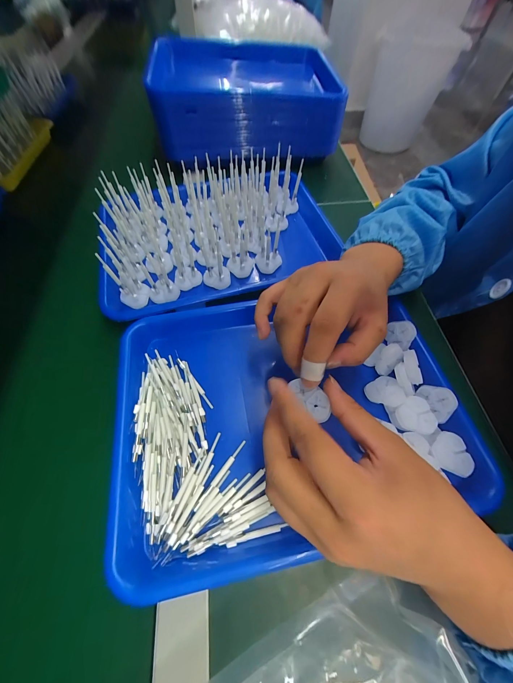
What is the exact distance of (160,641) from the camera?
19.4 centimetres

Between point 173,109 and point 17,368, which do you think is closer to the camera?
point 173,109

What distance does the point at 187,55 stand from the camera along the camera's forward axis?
478 mm

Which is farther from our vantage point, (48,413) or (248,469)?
(48,413)

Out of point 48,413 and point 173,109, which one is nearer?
point 173,109

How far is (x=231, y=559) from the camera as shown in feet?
0.647

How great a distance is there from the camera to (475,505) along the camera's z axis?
21.0 cm

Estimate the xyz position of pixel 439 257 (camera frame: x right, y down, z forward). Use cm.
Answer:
(20.9, -9.6, 28.5)

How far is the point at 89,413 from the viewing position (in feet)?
2.287

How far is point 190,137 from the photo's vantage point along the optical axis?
435mm

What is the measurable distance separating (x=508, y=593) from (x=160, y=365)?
1.000ft

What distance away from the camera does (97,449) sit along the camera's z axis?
0.693 m

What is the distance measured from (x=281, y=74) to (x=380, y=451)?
28.74 inches

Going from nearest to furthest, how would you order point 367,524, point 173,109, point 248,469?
point 367,524, point 248,469, point 173,109

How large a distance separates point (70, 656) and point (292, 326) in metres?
0.815

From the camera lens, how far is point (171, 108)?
39.0cm

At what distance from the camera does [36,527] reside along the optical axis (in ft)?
1.900

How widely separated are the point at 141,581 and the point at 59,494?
63.6 centimetres

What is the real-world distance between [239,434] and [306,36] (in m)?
1.283

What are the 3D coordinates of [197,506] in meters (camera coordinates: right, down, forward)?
(-0.051, 0.144, 0.218)

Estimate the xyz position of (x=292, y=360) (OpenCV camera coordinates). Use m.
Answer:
(0.029, 0.015, 0.201)

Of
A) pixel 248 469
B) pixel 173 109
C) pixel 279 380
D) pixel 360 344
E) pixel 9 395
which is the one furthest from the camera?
pixel 9 395

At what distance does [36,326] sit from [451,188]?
0.850 metres
